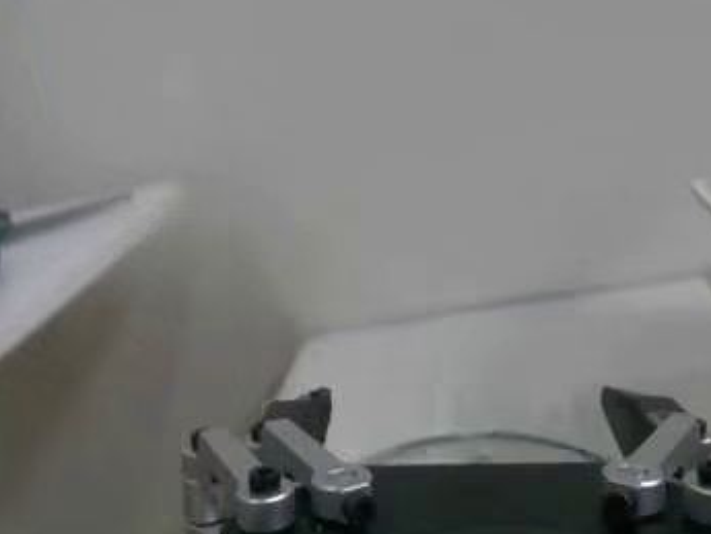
Prompt: So how far is the spot at (x=487, y=190) from the spot at (x=141, y=396) in cm? Round it. Return JSON.
Response: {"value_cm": 47}

Prompt: Give me the range from the camera to the spot at (x=141, y=396). Give it in cm. Round it. Return JSON.
Response: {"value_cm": 83}

Prompt: Report the depth value at the spot at (x=487, y=190). Give it in cm. Round it. Return JSON.
Response: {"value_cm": 69}

Prompt: I'd like the distance from the camera to the spot at (x=291, y=279). Give it in cm. Round it. Return JSON.
Response: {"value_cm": 75}

Prompt: Tell me the distance from the camera to the spot at (x=413, y=401). Give it in cm. Round it. Return JSON.
Response: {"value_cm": 60}

Prompt: depth check: the spot at (x=390, y=236) vs the spot at (x=126, y=460), which is farther
Return JSON.
Response: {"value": "spot at (x=126, y=460)"}

